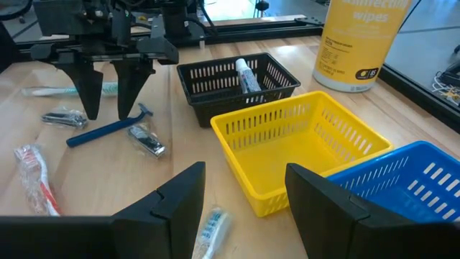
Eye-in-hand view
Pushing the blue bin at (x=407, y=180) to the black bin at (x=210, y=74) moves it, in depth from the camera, farther
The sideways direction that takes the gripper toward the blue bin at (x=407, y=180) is right.
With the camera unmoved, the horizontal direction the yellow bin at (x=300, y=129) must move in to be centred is left.
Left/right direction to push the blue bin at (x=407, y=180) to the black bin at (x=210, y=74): left.
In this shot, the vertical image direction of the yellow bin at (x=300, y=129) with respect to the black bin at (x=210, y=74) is down.
